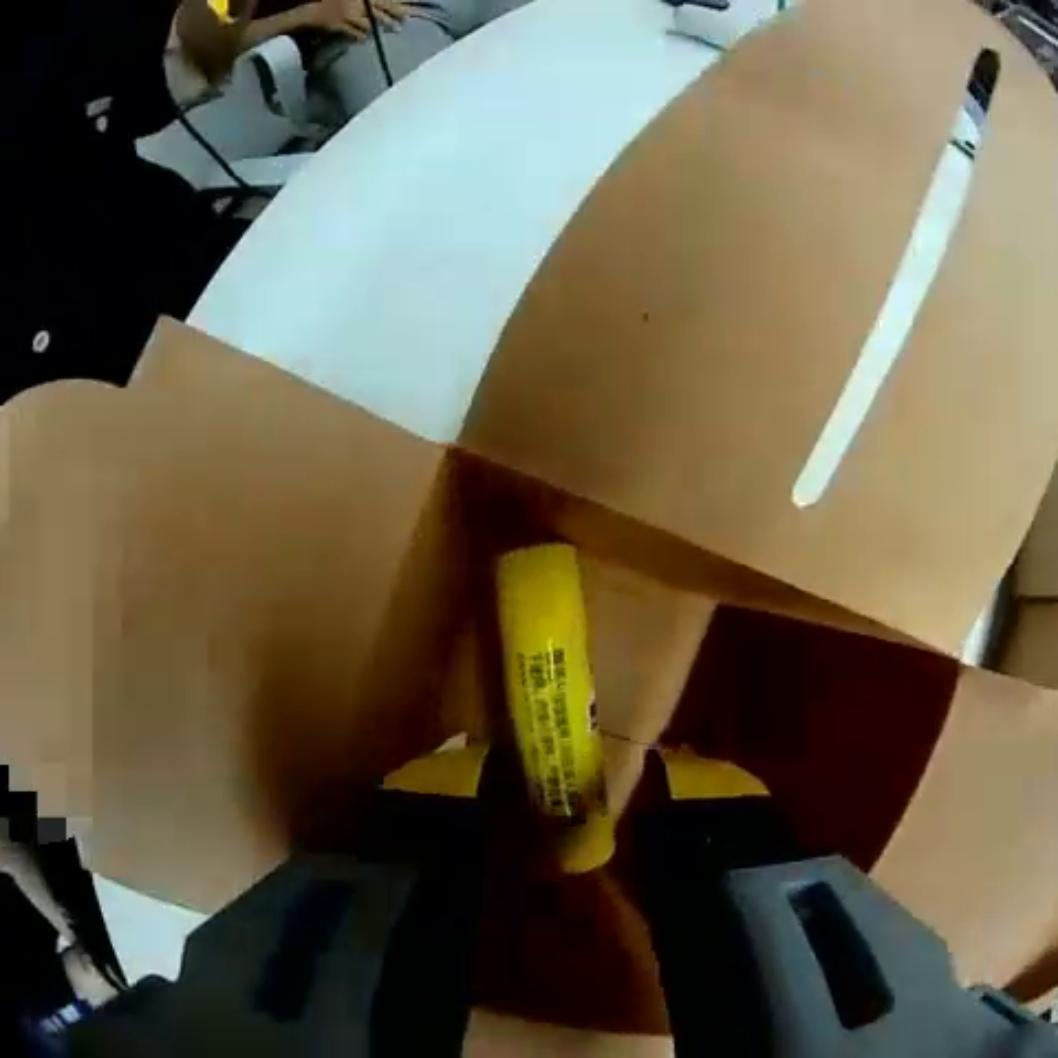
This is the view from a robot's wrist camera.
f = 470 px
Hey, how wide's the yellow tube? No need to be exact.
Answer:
2 cm.
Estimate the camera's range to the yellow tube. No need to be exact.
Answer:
11 cm.
